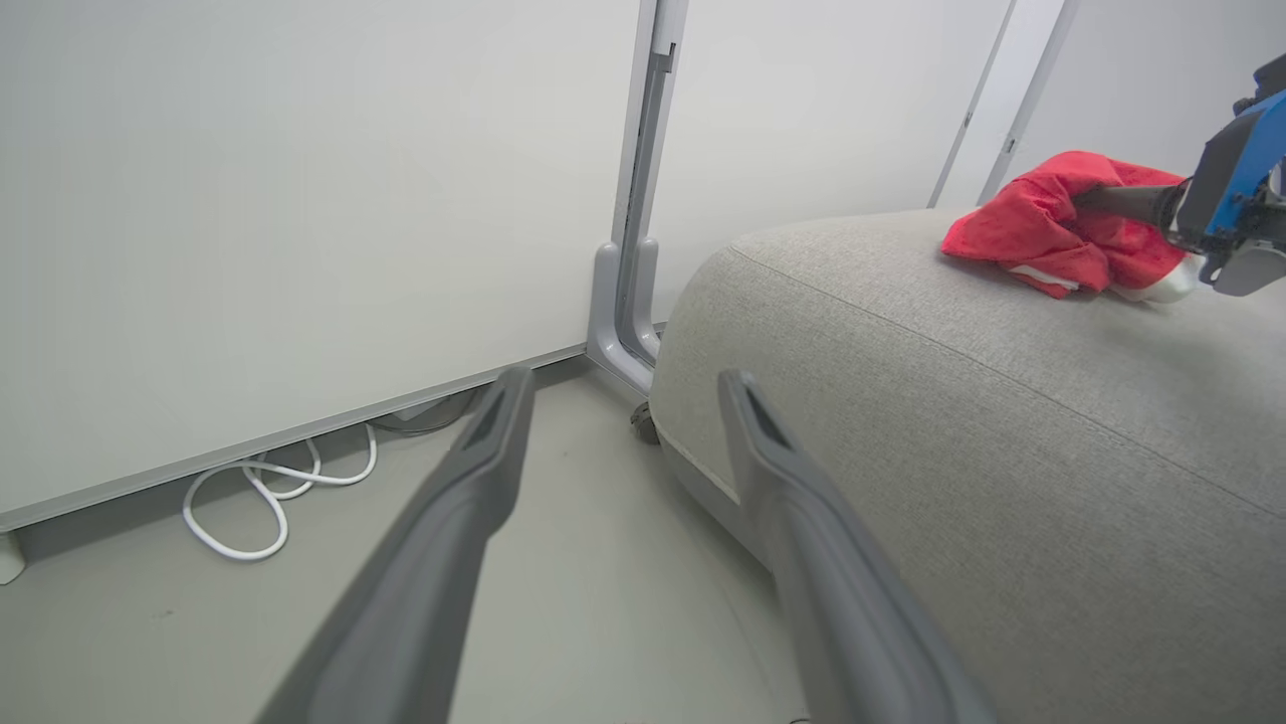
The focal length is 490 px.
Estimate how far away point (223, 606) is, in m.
0.431
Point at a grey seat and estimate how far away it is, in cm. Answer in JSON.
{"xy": [1042, 433], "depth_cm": 28.5}
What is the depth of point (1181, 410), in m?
0.266
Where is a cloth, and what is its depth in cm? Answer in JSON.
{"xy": [1069, 249], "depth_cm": 35.2}
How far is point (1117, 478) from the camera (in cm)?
25.9
